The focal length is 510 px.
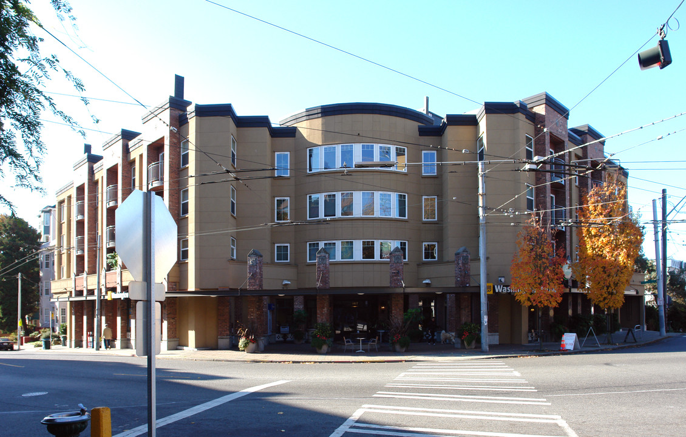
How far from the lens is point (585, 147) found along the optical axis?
121 feet

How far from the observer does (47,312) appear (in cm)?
6719

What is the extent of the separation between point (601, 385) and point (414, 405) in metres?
5.74

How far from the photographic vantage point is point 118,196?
3441 cm

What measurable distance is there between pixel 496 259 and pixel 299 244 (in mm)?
12277

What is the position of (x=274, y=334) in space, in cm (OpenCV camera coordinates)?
(-443, 747, 3253)

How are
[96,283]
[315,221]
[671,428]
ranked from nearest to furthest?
[671,428]
[315,221]
[96,283]

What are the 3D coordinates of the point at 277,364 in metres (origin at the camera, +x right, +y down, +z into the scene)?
(-2.85, 6.32, 21.91)

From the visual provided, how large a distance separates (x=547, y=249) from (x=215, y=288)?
58.4ft

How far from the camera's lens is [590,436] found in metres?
8.53

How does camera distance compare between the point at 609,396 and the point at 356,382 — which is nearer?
the point at 609,396

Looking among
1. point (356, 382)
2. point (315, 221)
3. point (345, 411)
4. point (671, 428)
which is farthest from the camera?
point (315, 221)

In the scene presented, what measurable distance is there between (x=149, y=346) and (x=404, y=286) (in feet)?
81.4

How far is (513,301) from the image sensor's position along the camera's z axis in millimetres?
28578

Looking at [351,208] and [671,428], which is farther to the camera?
[351,208]

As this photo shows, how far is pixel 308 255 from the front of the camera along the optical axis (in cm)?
3250

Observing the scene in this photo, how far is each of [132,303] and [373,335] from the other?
51.1ft

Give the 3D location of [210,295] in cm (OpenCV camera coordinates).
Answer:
(-691, 402, 2650)

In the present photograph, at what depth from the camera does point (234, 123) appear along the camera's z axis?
30766mm

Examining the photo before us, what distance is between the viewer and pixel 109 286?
112ft

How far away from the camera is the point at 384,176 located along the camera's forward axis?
103 feet

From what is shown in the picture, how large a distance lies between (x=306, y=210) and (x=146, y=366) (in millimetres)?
13809

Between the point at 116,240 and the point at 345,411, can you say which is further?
the point at 345,411
